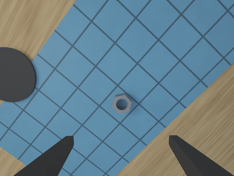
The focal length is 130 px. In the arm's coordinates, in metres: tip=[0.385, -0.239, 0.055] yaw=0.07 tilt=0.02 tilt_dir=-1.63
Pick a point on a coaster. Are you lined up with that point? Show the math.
Coaster: pixel (15, 75)
Going straight down, the gripper lands at: (120, 98)
Gap right in the image ≈ -0.191 m
Gap up in the image ≈ 0.043 m
Image right, in the arm's axes = (cos(yaw), sin(yaw)) = (cos(0.07), sin(0.07)) = (0.998, 0.070)
Image up, in the arm's axes = (-sin(yaw), cos(yaw)) = (-0.070, 0.998)
Move = gap right · image right + gap up · image up = -0.191 · (0.998, 0.070) + 0.043 · (-0.070, 0.998) = (-0.194, 0.030) m
New position = tip + move = (0.385, -0.239) + (-0.194, 0.030) = (0.191, -0.209) m
Length of the move = √((-0.194)² + 0.030²) = 0.196 m
Lined up (within 0.02 m)? 0.196 ≥ 0.02, so no
